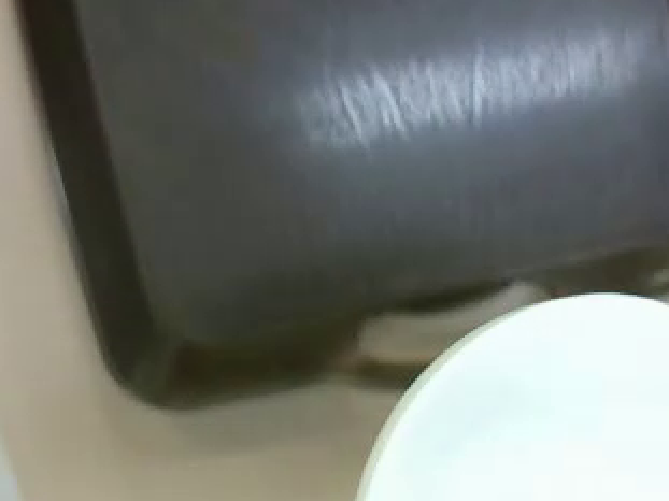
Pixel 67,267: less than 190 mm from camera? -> no
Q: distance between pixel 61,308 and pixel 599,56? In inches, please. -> 10 in
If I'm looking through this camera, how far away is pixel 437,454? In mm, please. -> 165 mm
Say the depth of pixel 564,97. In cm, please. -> 32 cm
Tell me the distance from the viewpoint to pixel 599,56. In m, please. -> 0.31 m
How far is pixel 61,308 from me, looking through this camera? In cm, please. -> 32 cm
